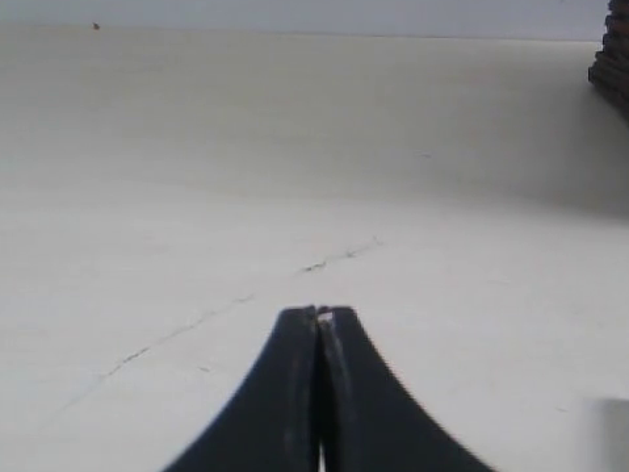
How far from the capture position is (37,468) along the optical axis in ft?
0.901

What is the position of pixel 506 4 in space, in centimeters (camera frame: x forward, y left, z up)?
(61.5, -18.6, 22.4)

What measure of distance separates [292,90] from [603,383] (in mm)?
337

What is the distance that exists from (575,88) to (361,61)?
0.188 meters

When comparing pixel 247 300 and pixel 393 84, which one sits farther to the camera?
pixel 393 84

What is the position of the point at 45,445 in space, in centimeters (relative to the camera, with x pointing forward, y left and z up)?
(28.2, 11.4, -8.7)

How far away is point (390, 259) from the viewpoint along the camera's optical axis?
0.378 meters

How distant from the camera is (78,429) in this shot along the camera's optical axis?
0.289 metres

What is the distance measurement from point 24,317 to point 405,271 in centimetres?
20.4

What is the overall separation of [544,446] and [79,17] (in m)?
0.573

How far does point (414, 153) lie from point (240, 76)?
7.20 inches

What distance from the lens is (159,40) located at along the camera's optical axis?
2.024ft

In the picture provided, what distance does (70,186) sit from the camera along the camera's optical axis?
42.7 cm

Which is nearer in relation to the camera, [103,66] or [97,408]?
[97,408]

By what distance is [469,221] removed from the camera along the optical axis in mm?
407

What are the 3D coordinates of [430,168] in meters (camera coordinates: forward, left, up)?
(0.453, -0.081, 0.047)

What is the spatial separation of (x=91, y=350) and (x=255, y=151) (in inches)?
7.70

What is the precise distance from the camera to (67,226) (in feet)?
1.294

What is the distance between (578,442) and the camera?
290mm

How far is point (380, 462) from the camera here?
7.2cm

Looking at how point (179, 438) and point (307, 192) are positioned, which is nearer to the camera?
point (179, 438)
